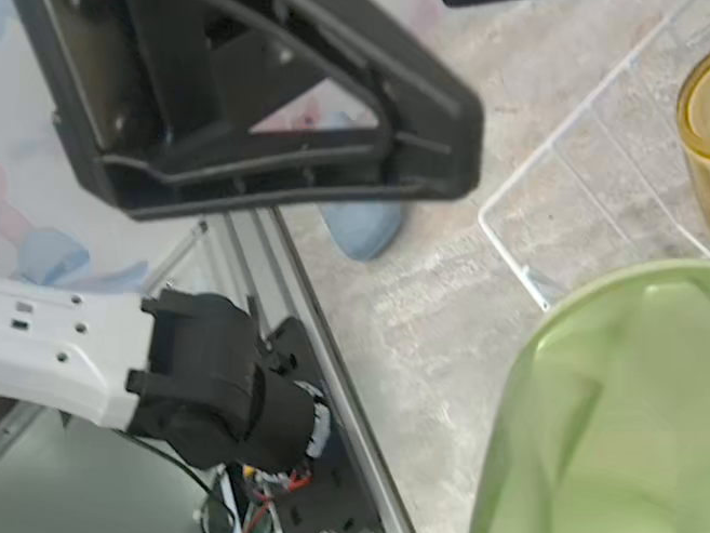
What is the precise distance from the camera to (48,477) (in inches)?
30.16

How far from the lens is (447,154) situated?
0.316 ft

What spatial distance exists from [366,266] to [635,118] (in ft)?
0.76

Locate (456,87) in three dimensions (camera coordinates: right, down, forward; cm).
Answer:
(1.3, -2.2, 9.3)

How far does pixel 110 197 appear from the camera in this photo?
137mm

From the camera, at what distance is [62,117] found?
0.13 meters

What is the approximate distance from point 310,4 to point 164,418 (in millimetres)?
385

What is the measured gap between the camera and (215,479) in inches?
23.29

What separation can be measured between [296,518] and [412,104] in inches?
17.97

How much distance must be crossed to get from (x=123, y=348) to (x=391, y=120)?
377mm

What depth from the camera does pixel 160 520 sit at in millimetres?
619

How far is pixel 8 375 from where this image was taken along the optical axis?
1.405ft

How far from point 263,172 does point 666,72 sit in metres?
0.42

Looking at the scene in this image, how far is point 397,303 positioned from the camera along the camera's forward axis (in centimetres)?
54.4

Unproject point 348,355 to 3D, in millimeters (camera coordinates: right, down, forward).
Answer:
(-2, 63, 555)

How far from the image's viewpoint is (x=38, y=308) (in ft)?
1.44

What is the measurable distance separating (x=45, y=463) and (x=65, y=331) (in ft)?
1.31

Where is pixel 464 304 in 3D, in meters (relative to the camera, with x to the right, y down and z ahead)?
(0.077, 0.025, 0.499)
